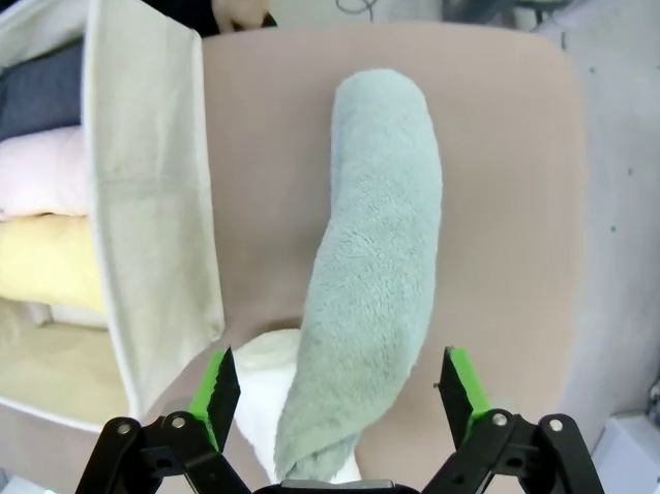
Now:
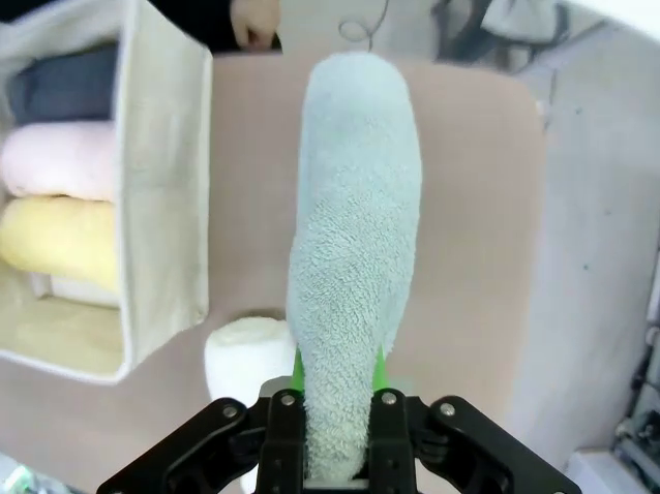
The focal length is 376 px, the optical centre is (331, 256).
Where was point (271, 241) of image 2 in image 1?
[289, 241]
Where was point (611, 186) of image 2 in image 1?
[630, 146]
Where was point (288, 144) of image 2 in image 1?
[298, 128]
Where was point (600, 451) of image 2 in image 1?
[635, 415]
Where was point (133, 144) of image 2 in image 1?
[109, 149]
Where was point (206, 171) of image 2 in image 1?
[206, 168]
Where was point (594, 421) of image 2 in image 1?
[626, 388]
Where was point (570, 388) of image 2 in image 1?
[602, 356]
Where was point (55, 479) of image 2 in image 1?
out of view
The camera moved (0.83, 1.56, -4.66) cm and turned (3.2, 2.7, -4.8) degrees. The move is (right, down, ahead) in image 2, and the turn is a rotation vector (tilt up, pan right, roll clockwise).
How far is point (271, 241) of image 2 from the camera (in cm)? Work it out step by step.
Match in image 1: (289, 241)
Lens distortion: small
With the camera's turn undone = (289, 241) rotated by (-3.2, -2.7, 4.8) degrees = (272, 258)
Parallax in y = 258 - 241 = 17 px
Pixels from centre = 258 - 256 = 2 px
Depth = (focal length · move down - pixels from centre · move ahead) / parallax = (376 · 1.56 - 2 · (-4.66)) / 17 = (586.56 - (-9.32)) / 17 = 595.88 / 17 = 35.1 cm
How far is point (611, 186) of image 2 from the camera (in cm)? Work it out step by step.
Match in image 1: (630, 146)
Lens distortion: too large to triangulate
Depth ≈ 119.0 cm
